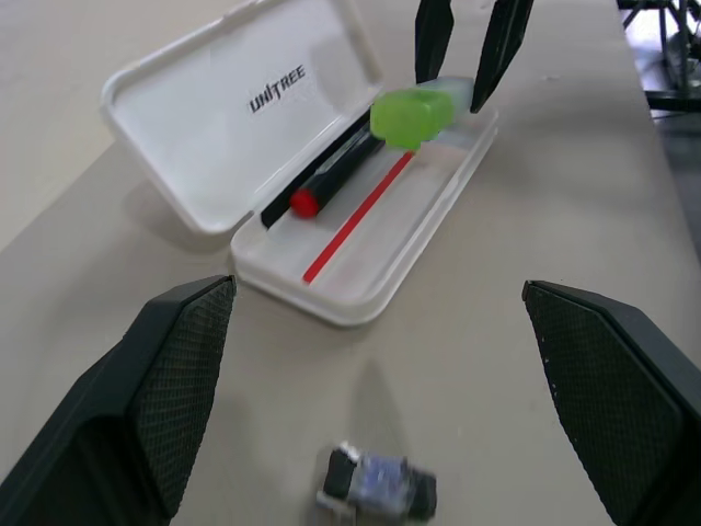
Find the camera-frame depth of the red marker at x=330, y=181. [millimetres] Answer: 264 millimetres
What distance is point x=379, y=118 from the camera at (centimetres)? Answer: 20.6 centimetres
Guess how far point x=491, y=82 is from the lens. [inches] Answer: 8.7 inches
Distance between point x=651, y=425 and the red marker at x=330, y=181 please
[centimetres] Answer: 22.3 centimetres
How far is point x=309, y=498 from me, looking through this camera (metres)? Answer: 0.153 metres
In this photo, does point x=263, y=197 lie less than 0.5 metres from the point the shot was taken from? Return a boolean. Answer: true
